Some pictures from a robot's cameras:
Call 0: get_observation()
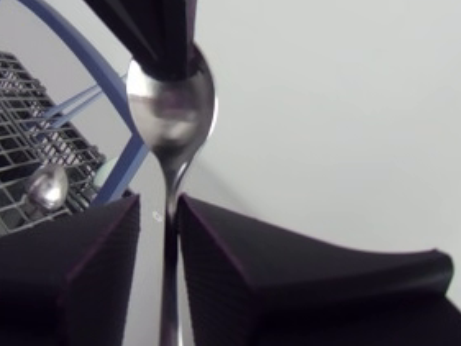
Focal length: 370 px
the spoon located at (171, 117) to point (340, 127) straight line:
26.5 inches
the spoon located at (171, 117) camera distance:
4.3 inches
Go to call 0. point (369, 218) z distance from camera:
29.7 inches
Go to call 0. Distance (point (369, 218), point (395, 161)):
5.1 inches
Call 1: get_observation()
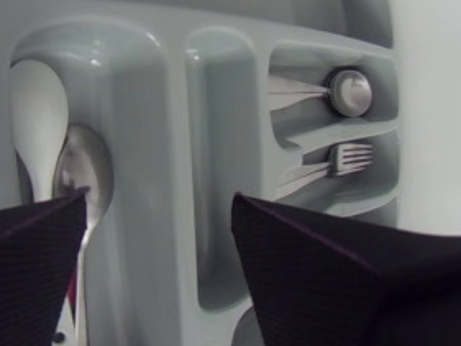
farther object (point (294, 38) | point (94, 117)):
point (294, 38)
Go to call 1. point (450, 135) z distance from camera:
21.6 inches
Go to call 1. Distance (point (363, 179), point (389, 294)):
12.3 inches
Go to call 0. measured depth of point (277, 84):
29.4 inches
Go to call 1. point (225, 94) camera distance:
6.9 inches
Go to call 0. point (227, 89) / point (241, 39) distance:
4.3 inches
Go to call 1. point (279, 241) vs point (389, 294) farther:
point (279, 241)
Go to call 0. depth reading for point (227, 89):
30.6 inches
